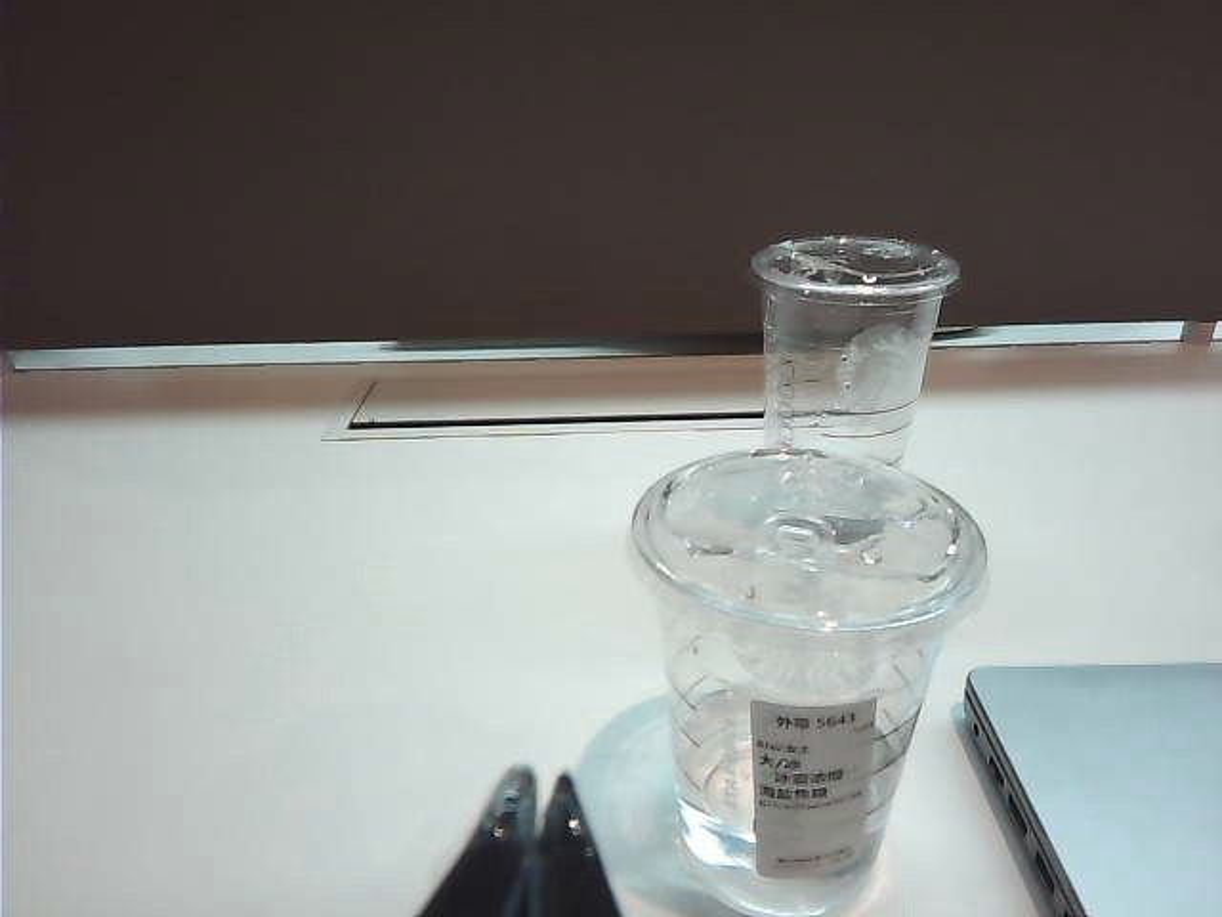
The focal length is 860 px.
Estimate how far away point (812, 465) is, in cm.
25.9
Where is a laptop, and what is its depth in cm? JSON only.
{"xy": [1100, 755], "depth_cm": 29.8}
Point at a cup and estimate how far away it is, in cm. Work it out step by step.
Pixel: (850, 300)
Edges: (764, 332), (924, 355)
Span in the image = sqrt((924 - 764)^2 + (355 - 332)^2) = 162 px
Actual span: about 7.5 cm
Depth = focal length * actual span / span in the image = 860 * 7.5 / 162 = 39.8 cm
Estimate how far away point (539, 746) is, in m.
0.335
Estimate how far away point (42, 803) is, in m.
0.312
